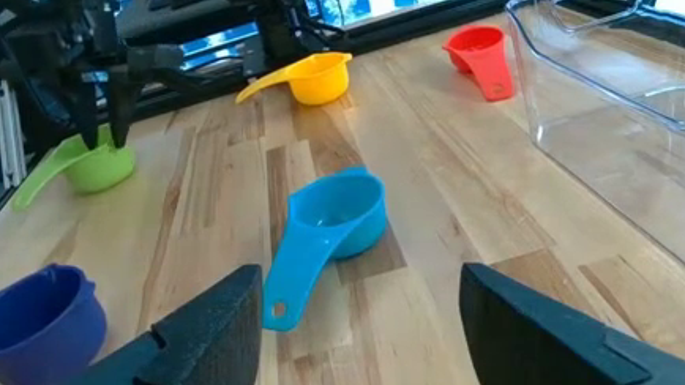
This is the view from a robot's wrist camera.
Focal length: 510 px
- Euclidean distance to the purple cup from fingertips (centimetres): 25.3
